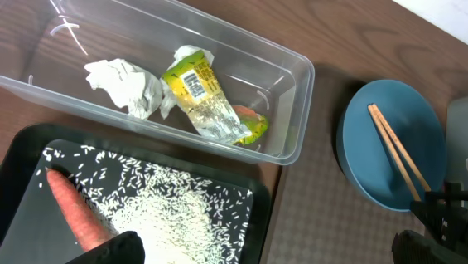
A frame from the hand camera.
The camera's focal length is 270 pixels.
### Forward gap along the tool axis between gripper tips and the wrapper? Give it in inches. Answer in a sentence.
For the fingertips to be even with the wrapper, the arm must advance 9.5 inches.

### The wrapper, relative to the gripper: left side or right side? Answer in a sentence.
For alignment with the wrapper, the direction of travel is left.

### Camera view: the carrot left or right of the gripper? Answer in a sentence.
To reach the carrot, the hand has to go left.

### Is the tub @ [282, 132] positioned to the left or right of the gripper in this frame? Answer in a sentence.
For alignment with the tub, the direction of travel is right.

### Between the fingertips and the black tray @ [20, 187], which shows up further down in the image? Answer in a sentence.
In the image, the fingertips appear further down.

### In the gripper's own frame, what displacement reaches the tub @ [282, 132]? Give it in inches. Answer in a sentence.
Using the gripper's own axes, the move from the fingertips to the tub @ [282, 132] is 0.7 inches to the right, 2.4 inches down and 9.9 inches forward.

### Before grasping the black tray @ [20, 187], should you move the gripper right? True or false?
False.

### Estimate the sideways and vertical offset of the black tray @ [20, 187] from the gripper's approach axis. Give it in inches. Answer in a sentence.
To line the gripper up with the black tray @ [20, 187] in its own frame, it should move 10.3 inches to the left and 3.4 inches down.

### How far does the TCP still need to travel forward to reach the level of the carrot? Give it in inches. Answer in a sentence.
To be level with the carrot, the gripper must still advance 5.8 inches.

